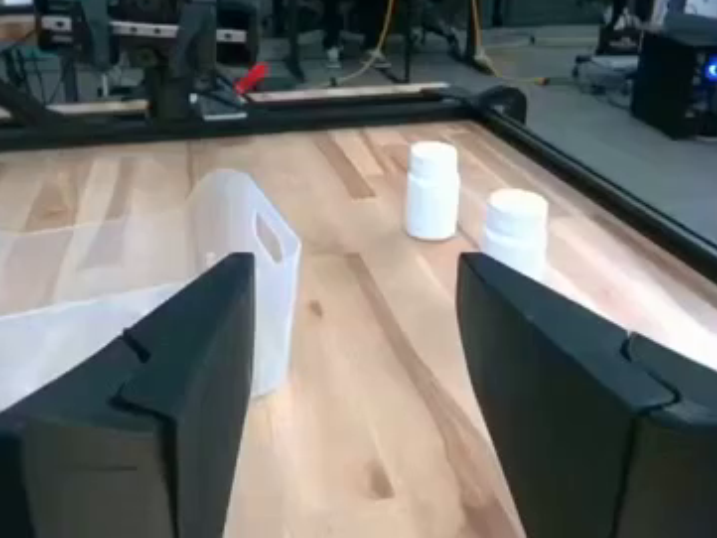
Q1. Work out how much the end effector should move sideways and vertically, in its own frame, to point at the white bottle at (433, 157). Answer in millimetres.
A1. Right 86 mm, down 101 mm

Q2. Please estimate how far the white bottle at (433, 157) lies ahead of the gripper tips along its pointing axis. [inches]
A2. Around 14.7 in

